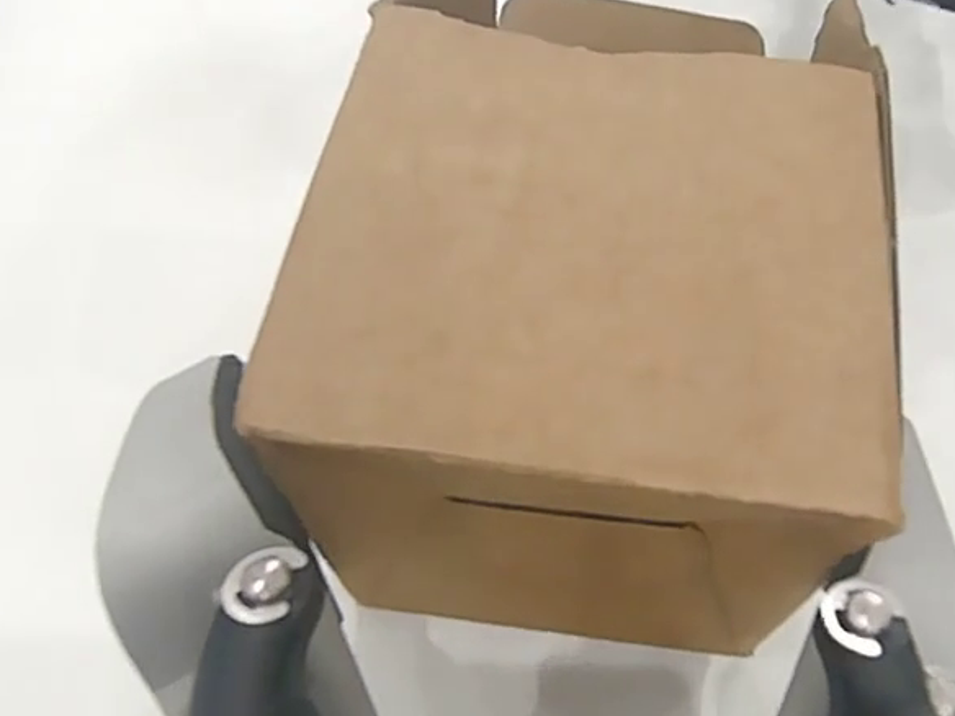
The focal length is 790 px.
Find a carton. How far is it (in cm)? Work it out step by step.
Position in the image: (594, 277)
Edges: (267, 310), (900, 332)
Size in the image = sqrt((900 - 267)^2 + (332 - 310)^2) = 633 px
Real size ≈ 7.9 cm
Distance = focal length * real size / size in the image = 790 * 7.9 / 633 = 9.9 cm
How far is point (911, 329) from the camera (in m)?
0.199
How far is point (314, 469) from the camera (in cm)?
9.4
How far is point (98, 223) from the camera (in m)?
0.200
